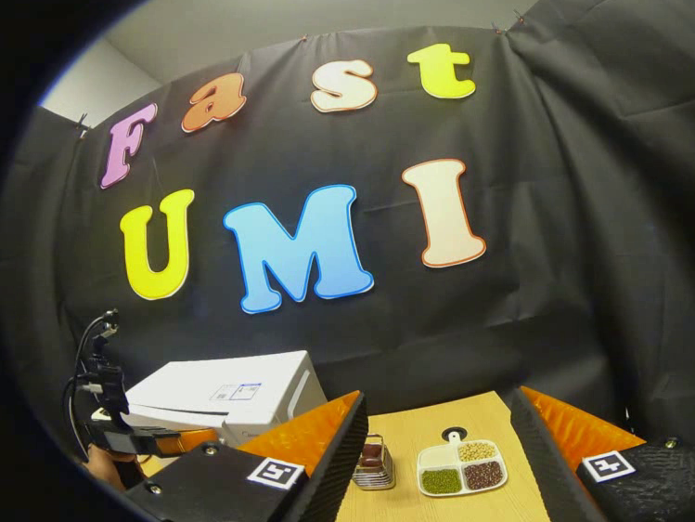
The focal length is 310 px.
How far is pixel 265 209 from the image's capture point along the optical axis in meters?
0.737

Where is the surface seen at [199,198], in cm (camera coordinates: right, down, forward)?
(-42.9, -19.3, 74.4)

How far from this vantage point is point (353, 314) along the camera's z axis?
2.353ft

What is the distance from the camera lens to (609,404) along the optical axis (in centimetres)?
45.5

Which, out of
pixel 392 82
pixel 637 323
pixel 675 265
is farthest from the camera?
pixel 392 82

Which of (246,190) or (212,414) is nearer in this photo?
(212,414)

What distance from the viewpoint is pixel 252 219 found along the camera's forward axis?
0.739 metres

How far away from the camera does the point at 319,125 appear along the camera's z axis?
738 millimetres

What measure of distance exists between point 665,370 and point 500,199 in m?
0.657

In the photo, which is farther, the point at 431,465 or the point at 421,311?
the point at 421,311

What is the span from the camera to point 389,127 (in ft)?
2.388

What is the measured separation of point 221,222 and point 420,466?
772 millimetres

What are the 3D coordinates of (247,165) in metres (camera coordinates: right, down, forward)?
(-0.288, -0.285, 0.742)

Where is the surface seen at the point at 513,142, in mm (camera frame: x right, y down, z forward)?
(434, -385, 668)

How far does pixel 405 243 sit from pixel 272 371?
1.478 ft

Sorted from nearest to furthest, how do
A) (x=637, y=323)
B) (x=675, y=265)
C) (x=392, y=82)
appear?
(x=675, y=265) → (x=637, y=323) → (x=392, y=82)

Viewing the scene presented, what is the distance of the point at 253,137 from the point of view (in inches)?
29.24

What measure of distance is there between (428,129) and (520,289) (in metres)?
0.553

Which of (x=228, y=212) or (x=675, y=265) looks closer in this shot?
(x=675, y=265)

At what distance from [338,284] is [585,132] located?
2.523ft

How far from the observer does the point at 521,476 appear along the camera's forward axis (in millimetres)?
305

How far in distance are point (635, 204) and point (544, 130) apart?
364 millimetres

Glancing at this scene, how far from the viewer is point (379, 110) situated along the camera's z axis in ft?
2.398
